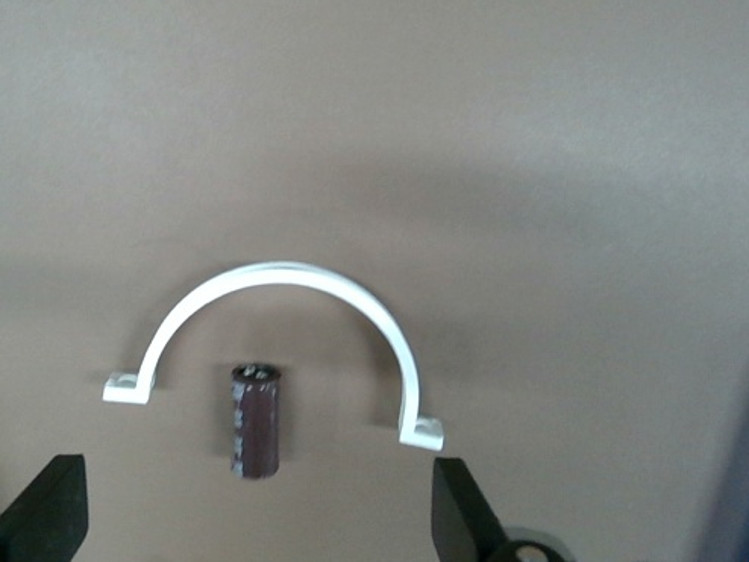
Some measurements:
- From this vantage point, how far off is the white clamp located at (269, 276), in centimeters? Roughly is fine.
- That's 32 cm.
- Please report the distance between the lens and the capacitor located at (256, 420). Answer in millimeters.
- Looks like 334 mm.
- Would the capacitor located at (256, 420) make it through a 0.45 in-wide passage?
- No
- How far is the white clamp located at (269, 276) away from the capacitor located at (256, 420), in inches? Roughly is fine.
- approx 3 in
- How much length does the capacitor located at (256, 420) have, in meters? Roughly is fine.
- Probably 0.07 m.
